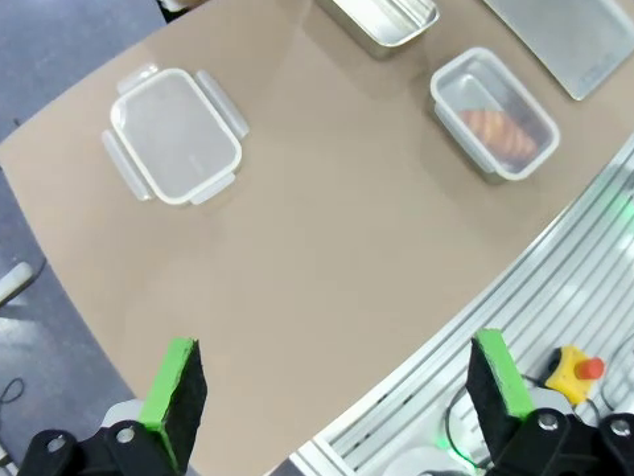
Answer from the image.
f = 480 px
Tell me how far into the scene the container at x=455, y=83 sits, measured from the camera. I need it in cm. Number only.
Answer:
68.1
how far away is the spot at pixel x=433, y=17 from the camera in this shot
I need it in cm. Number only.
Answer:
65.1
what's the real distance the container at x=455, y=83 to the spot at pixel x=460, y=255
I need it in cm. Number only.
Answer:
26.3
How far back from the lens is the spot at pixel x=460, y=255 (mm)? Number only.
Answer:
636
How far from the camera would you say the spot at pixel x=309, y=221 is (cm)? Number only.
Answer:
62.5
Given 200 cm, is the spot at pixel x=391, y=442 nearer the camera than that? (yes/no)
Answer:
Yes.
